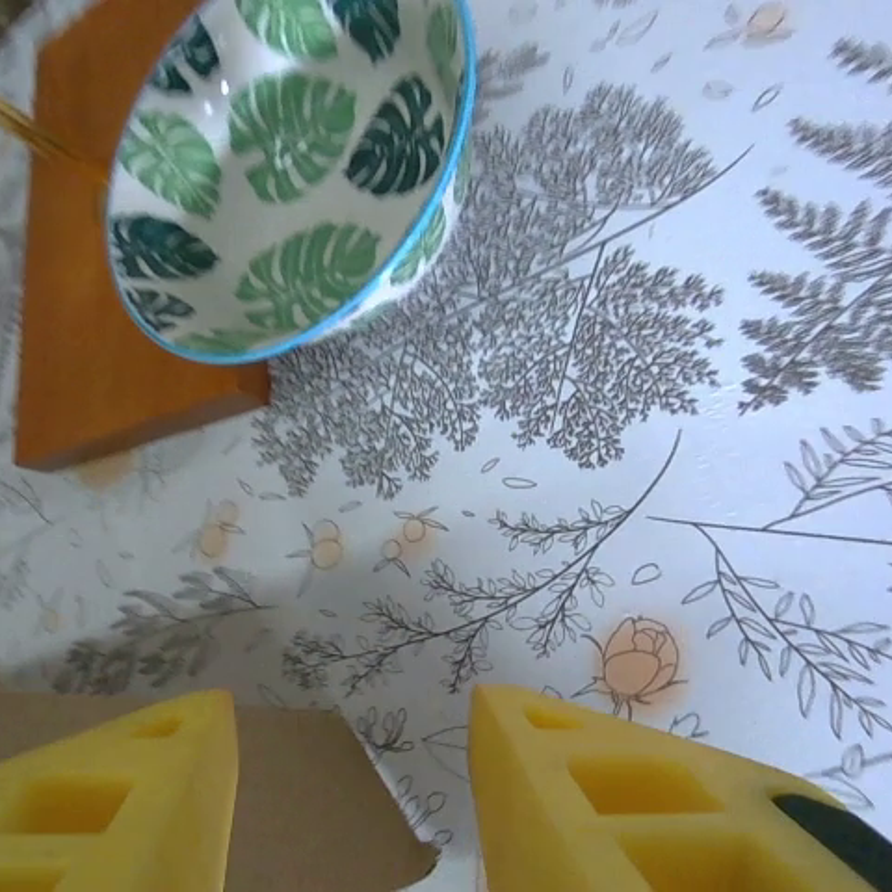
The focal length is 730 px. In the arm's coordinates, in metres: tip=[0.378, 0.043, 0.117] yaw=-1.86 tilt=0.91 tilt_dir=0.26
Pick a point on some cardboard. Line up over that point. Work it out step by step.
Cardboard: at (324, 807)
Where the gripper would land: (585, 691)
Gap right in the picture ≈ -0.049 m
Gap up in the picture ≈ -0.023 m
Picture right, in the arm's axes = (cos(yaw), sin(yaw)) = (cos(-1.86), sin(-1.86)) = (-0.285, -0.958)
Picture up, in the arm's axes = (-sin(yaw), cos(yaw)) = (0.958, -0.285)
Move = gap right × picture right + gap up × picture up = -0.049 × (-0.285, -0.958) + (-0.023) × (0.958, -0.285) = (-0.008, 0.053) m
Goal = tip + move = (0.378, 0.043) + (-0.008, 0.053) = (0.370, 0.096) m
Distance to move = √((-0.008)² + 0.053²) = 0.054 m
Lined up before the move (within 0.02 m)? 0.054 ≥ 0.02, so no
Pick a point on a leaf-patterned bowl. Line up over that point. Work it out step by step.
Leaf-patterned bowl: at (287, 194)
Where the gripper would land: (585, 691)
Gap right in the picture ≈ -0.076 m
Gap up in the picture ≈ 0.159 m
Picture right, in the arm's axes = (cos(yaw), sin(yaw)) = (cos(-1.86), sin(-1.86)) = (-0.285, -0.958)
Picture up, in the arm's axes = (-sin(yaw), cos(yaw)) = (0.958, -0.285)
Move = gap right × picture right + gap up × picture up = -0.076 × (-0.285, -0.958) + 0.159 × (0.958, -0.285) = (0.174, 0.027) m
Goal = tip + move = (0.378, 0.043) + (0.174, 0.027) = (0.552, 0.070) m
Distance to move = √(0.174² + 0.027²) = 0.176 m
Lined up before the move (within 0.02 m)? 0.176 ≥ 0.02, so no
